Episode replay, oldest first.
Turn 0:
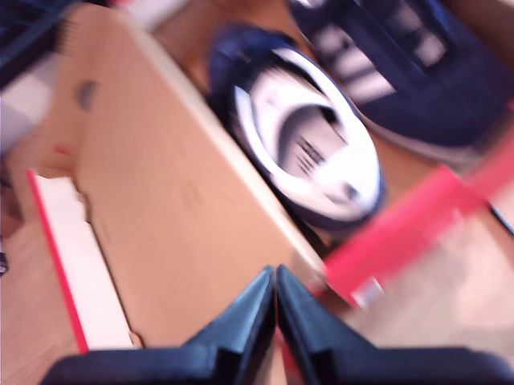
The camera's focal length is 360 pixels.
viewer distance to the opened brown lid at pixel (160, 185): 29.1 centimeters
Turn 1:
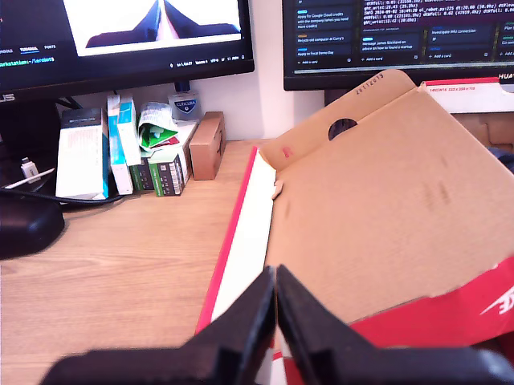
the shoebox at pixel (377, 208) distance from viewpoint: 28.3 centimeters
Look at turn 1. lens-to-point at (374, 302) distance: 21.8 centimeters
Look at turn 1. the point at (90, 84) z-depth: 46.5 centimeters
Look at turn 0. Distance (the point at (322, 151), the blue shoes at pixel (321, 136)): 1.3 centimeters
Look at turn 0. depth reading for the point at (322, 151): 30.2 centimeters
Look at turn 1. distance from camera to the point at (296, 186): 41.2 centimeters
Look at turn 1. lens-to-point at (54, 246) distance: 38.7 centimeters
